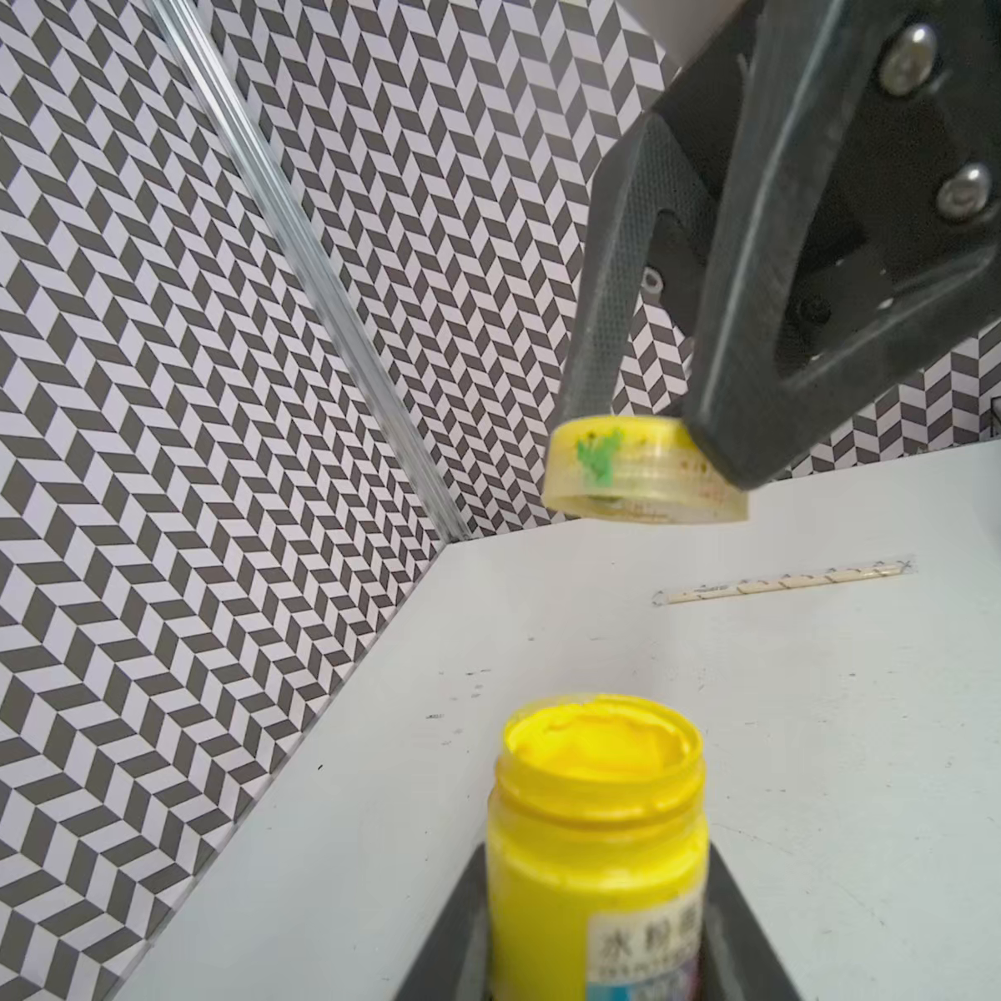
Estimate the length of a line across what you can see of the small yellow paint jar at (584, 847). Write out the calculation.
Physical span ≈ 3.2 cm
Opposite edges: (486, 847), (707, 847)
Span in pixels = 707 - 486 = 221 px
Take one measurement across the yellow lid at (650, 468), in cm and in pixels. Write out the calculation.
Physical span ≈ 2.7 cm
Opposite edges: (546, 466), (716, 470)
Span in pixels = √((716 - 546)² + (470 - 466)²) = 170 px
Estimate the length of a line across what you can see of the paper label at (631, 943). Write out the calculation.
Physical span ≈ 1.6 cm
Opposite edges: (587, 943), (700, 943)
Span in pixels = 700 - 587 = 113 px
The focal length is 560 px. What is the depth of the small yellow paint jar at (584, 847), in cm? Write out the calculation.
Distance = focal length × physical span / span in pixels = 560 × 3.2 / 221 = 8.1 cm
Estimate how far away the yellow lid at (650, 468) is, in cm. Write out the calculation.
Distance = focal length × physical span / span in pixels = 560 × 2.7 / 170 = 8.9 cm
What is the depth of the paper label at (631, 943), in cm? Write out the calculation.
Distance = focal length × physical span / span in pixels = 560 × 1.6 / 113 = 7.9 cm
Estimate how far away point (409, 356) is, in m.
0.742
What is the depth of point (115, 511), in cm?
47.7
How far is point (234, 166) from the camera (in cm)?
62.1
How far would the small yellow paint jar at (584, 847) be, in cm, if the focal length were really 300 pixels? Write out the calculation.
Distance = focal length × physical span / span in pixels = 300 × 3.2 / 221 = 4.3 cm
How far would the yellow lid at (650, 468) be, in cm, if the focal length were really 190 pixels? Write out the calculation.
Distance = focal length × physical span / span in pixels = 190 × 2.7 / 170 = 3.0 cm
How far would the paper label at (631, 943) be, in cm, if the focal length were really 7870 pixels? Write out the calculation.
Distance = focal length × physical span / span in pixels = 7870 × 1.6 / 113 = 111.4 cm
